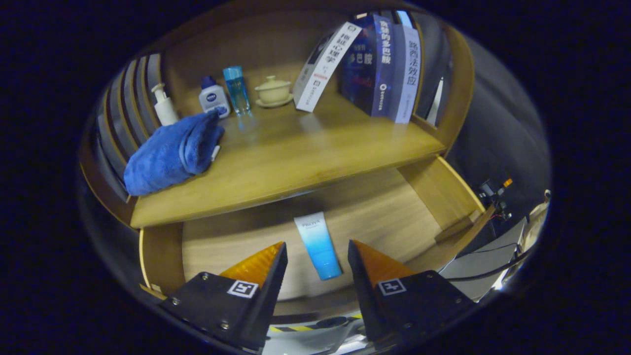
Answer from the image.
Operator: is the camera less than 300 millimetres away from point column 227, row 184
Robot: Yes
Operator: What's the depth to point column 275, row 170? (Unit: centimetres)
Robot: 17.5 centimetres
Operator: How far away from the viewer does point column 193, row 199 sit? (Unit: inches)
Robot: 5.9 inches
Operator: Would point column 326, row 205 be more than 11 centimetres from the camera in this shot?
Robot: Yes
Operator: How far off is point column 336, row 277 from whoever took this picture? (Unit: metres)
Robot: 0.199 metres
